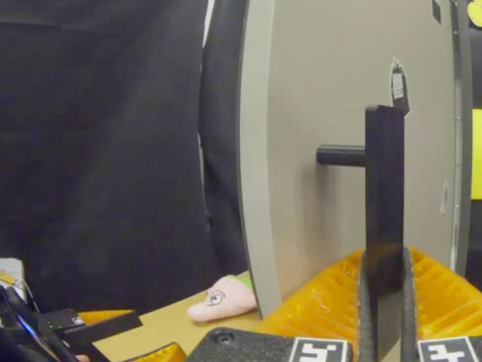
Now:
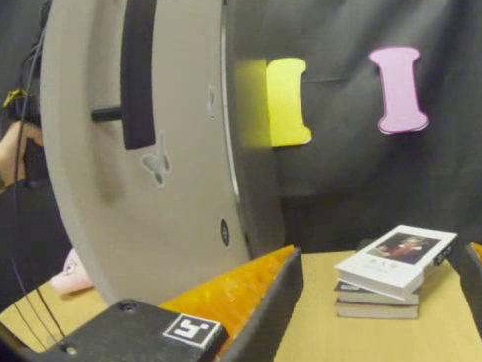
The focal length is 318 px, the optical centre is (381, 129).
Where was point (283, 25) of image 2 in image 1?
[469, 69]
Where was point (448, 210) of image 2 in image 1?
out of view
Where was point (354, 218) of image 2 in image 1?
out of view
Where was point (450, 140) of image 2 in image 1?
out of view
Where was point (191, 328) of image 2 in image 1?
on the gripper
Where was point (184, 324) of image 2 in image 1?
on the gripper
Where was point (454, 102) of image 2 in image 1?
out of view
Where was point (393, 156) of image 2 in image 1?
out of view
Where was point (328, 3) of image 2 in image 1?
out of view
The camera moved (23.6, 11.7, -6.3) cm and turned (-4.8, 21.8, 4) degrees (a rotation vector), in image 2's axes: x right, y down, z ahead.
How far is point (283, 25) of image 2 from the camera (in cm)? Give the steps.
In image 1: (469, 69)
Lens distortion: too large to triangulate
Estimated depth ~ 103.9 cm
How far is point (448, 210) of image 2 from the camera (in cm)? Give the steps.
In image 1: out of view, so can't triangulate
Estimated depth ~ 115.3 cm
